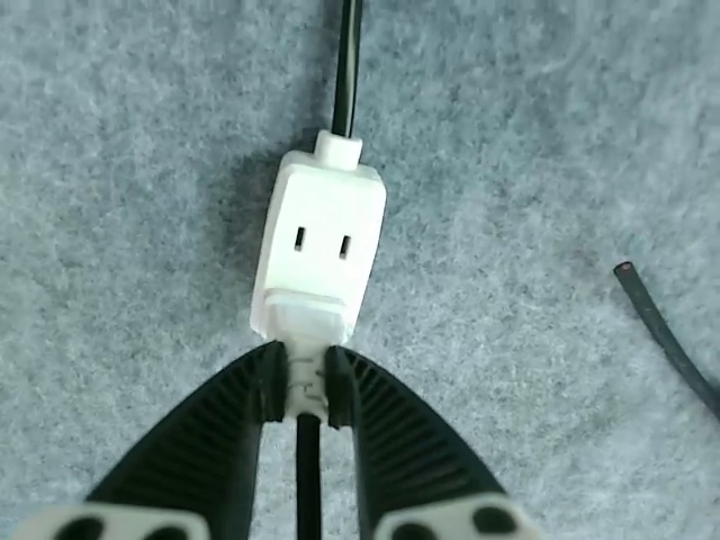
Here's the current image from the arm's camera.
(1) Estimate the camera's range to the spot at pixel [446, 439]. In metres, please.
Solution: about 0.094 metres
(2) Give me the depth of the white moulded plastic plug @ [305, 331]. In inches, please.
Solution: about 5.2 inches
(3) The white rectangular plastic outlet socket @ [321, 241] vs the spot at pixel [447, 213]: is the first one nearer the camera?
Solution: yes
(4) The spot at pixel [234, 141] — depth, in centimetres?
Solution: about 14.6 centimetres
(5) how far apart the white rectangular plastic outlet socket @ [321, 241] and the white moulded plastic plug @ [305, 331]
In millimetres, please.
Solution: about 24 millimetres
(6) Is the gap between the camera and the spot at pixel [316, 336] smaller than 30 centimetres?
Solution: yes
